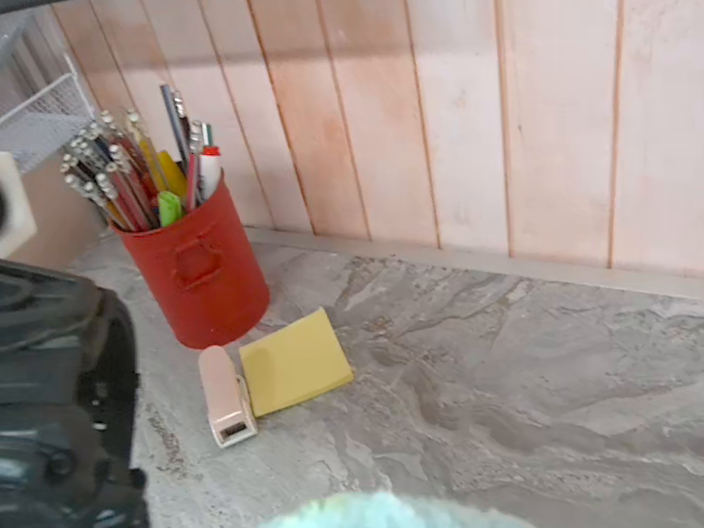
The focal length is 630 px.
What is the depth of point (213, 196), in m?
0.479
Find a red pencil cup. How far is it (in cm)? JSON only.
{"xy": [194, 260], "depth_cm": 49.0}
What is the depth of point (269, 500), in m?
0.415
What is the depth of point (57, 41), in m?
0.672
